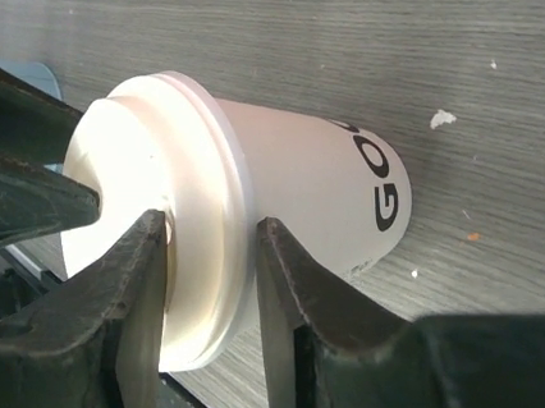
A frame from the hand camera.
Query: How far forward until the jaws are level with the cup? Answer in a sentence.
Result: Projected onto the approach axis, the distance from the fingertips to the cup comes to 0.4 inches.
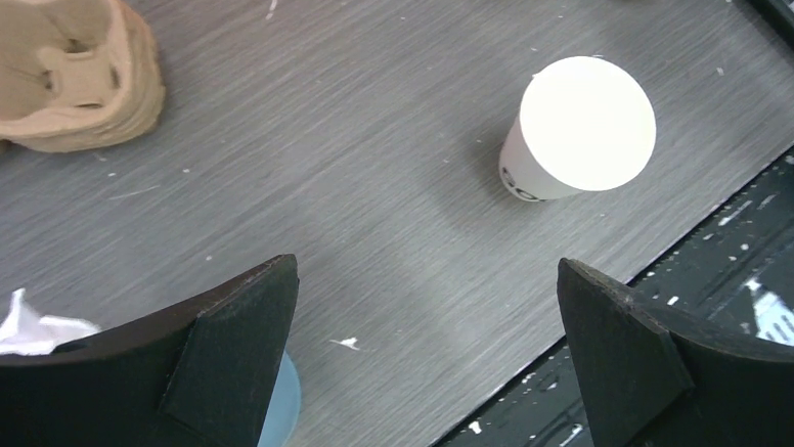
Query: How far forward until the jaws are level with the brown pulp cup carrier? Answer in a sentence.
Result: Projected onto the approach axis, the distance from the fingertips to the brown pulp cup carrier comes to 7.4 inches.
